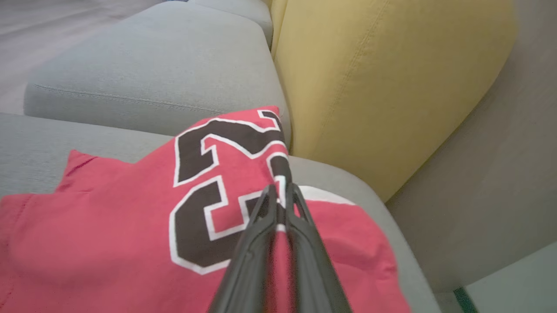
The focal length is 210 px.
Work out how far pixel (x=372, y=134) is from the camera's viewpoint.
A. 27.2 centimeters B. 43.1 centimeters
B.
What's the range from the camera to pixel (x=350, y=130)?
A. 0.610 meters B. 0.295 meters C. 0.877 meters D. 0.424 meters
D.
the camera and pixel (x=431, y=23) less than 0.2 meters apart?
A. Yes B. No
B.
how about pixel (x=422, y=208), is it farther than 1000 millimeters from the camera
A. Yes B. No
B.
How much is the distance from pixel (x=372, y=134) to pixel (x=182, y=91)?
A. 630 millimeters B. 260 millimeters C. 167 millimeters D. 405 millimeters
D.
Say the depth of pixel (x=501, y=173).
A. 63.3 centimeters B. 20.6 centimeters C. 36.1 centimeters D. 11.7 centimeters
C.
